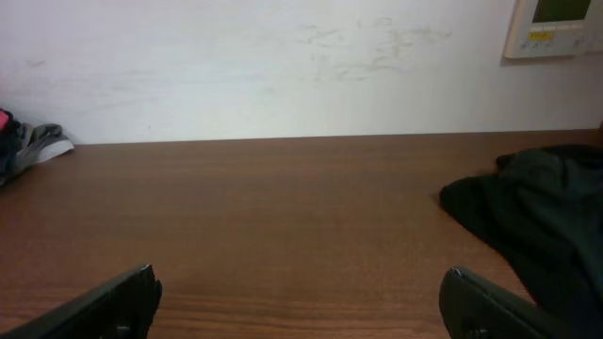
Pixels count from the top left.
you're the gripper. is the cloth seen at (x=529, y=207) less than 7.9 inches from your fingertips? (yes/no)
no
